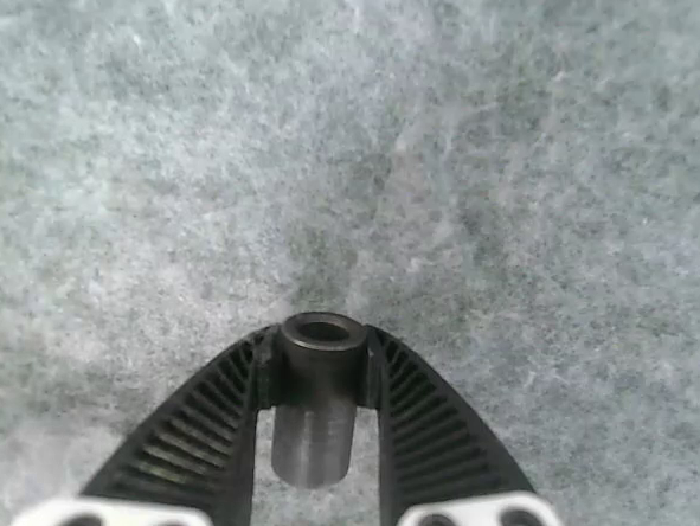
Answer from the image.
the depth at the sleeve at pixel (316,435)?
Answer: About 4.6 in
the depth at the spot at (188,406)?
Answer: About 3.8 in
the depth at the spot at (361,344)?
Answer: About 4.5 in
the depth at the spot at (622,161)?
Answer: About 5.0 in
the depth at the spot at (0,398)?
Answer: About 5.6 in
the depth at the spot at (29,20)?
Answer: About 4.8 in
